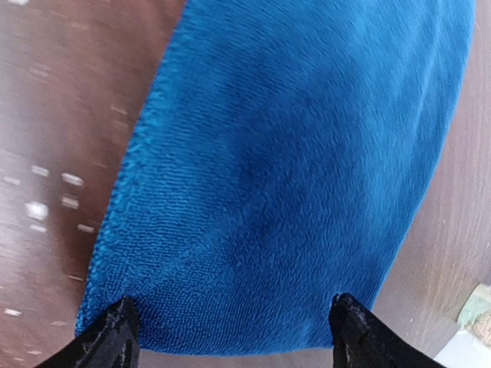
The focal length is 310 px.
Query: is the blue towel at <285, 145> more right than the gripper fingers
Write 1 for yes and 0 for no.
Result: 1
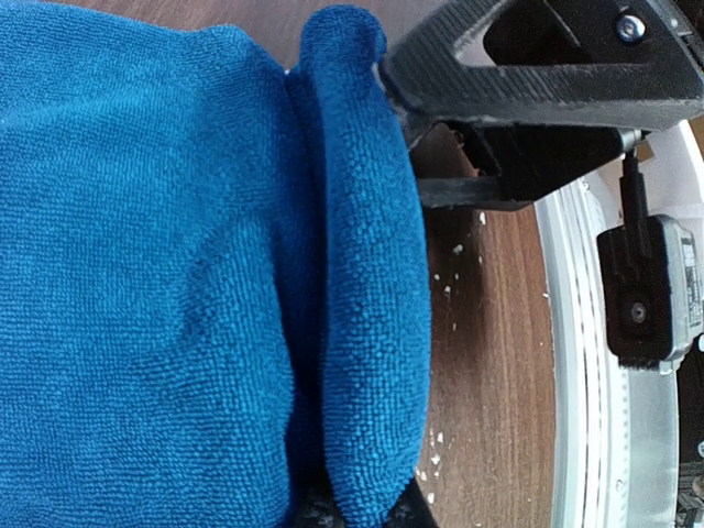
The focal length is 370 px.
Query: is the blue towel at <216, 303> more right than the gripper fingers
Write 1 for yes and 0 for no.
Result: 0
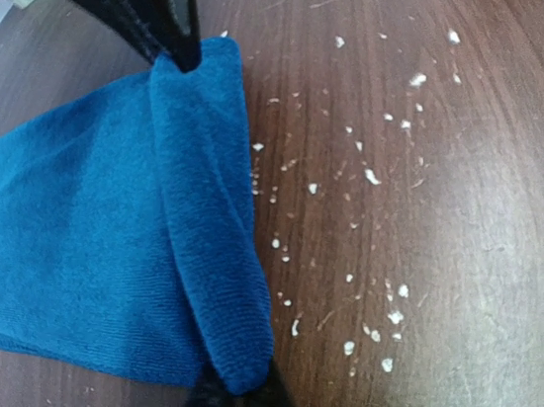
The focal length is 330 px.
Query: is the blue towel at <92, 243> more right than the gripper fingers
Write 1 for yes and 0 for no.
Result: 0
